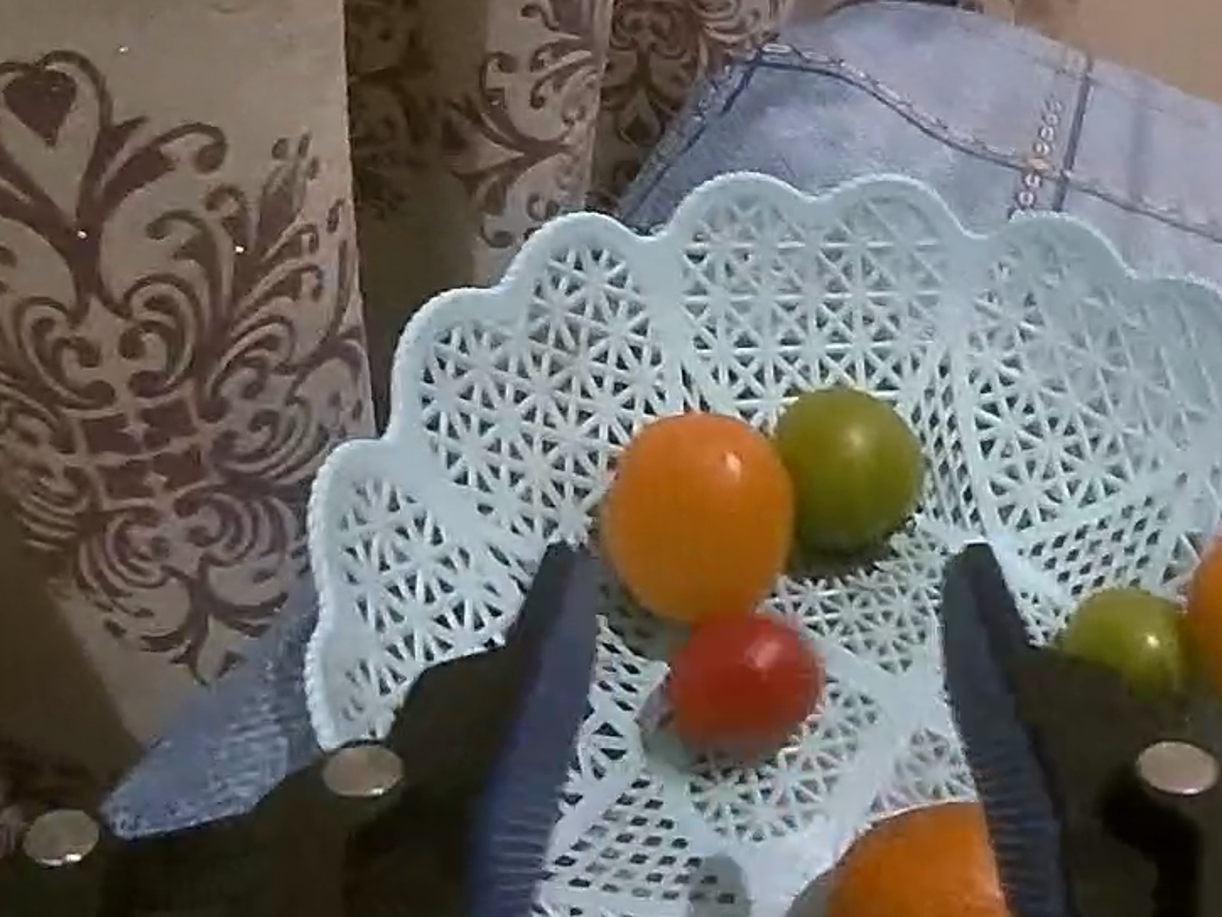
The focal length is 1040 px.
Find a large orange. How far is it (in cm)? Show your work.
Location: (701, 492)
Opposite edges: (697, 412), (697, 620)
Size in the image = 620 - 412 = 208 px
Actual size ≈ 4.0 cm
Distance = focal length × actual size / size in the image = 1040 × 4.0 / 208 = 20.0 cm
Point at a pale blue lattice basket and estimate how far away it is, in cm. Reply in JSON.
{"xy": [1094, 416], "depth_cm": 24.4}
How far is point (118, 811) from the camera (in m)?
0.149
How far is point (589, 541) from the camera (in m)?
0.207
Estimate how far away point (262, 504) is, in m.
0.186
